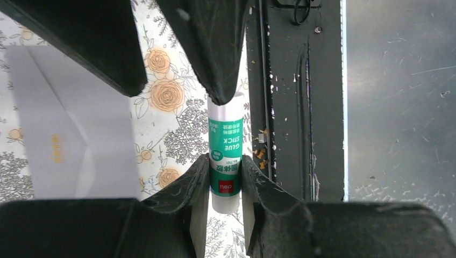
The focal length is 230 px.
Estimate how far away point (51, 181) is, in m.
0.26
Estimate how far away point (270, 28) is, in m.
0.31
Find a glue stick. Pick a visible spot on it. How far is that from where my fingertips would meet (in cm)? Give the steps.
Where the fingertips would meet: at (225, 160), depth ≈ 14.9 cm
Glue stick: at (225, 115), depth ≈ 11.8 cm
Forward = object depth - fingertip depth = 11.8 - 14.9 = -3.1 cm
Right of the fingertips ≈ 0.0 cm
Down from the fingertips ≈ -2.7 cm
Distance = √(forward² + right² + down²) = √((-3.1)² + 0.0² + (-2.7)²) = 4.1 cm
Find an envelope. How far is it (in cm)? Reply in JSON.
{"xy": [75, 115], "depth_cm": 25.8}
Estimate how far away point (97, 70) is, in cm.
8.5
